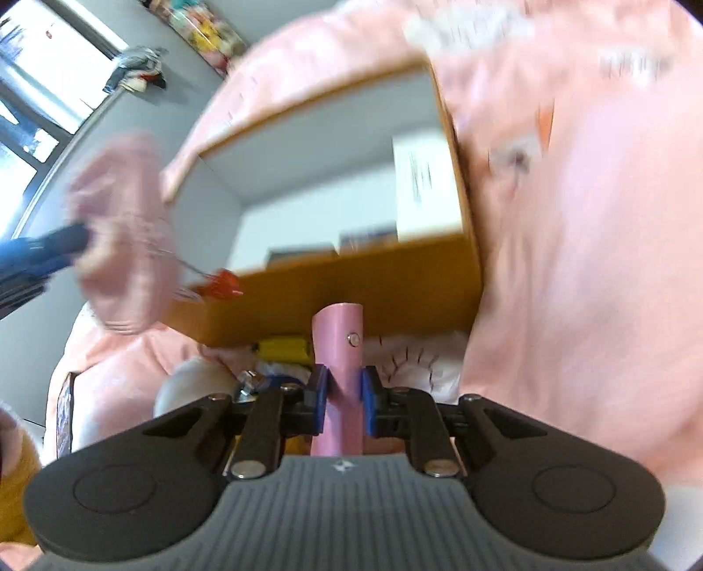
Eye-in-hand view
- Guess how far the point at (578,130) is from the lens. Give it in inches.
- Around 5.7 inches.
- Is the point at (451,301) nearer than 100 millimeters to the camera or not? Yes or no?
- No.
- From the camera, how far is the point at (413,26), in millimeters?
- The depth is 375 millimeters.
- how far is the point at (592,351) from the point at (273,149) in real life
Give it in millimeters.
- It's about 355 millimeters.
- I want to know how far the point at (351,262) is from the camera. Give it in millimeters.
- It's 161 millimeters away.
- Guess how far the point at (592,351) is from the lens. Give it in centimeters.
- Maybe 9.5 centimeters.
